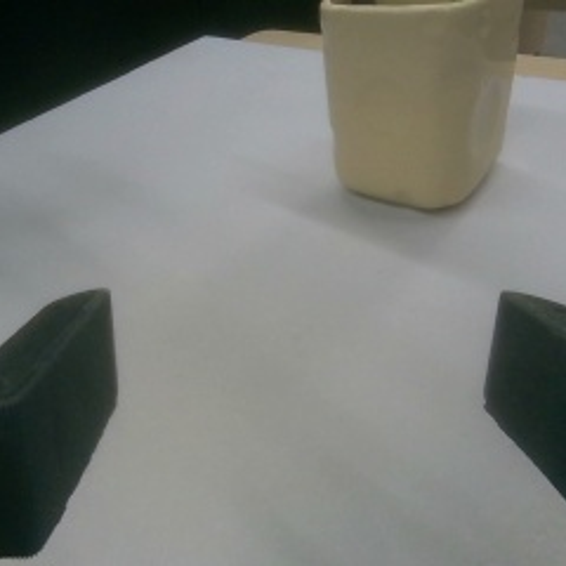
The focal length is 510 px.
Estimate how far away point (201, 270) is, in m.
0.294
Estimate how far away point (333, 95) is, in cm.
27.9
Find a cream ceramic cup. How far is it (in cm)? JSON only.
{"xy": [418, 53], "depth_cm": 23.4}
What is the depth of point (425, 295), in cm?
24.8
